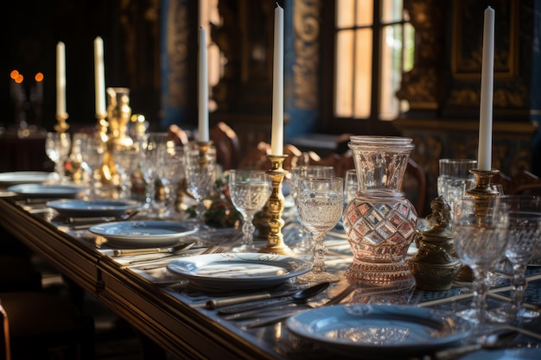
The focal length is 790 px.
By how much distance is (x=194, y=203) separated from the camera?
2.88 metres

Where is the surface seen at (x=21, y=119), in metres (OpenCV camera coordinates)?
(-2.74, -0.66, 8.64)

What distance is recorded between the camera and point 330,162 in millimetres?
3271

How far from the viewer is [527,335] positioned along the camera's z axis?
1.24 meters

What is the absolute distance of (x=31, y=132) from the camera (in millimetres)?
8023

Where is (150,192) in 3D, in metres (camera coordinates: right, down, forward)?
(-0.41, 0.04, 2.70)

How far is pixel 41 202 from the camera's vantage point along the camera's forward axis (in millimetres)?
2941

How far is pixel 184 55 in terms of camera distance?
774 centimetres

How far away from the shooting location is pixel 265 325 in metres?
1.30

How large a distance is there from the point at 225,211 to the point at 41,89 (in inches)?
343

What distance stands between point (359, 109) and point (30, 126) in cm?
488

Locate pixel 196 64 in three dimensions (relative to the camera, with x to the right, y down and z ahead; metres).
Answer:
(-0.72, -1.12, 7.61)

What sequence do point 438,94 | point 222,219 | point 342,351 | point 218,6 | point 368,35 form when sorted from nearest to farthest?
point 342,351, point 222,219, point 438,94, point 368,35, point 218,6

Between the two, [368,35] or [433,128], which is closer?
[433,128]

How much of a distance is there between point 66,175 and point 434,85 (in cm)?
191

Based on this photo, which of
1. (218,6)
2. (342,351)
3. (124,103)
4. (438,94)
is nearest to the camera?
(342,351)

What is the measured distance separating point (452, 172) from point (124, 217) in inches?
41.3

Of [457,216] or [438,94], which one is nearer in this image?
[457,216]

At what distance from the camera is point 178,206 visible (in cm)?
276

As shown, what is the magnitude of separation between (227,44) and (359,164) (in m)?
4.74

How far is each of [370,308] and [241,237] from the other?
0.93 m

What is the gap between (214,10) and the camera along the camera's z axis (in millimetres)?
7391

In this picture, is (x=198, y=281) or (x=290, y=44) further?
(x=290, y=44)
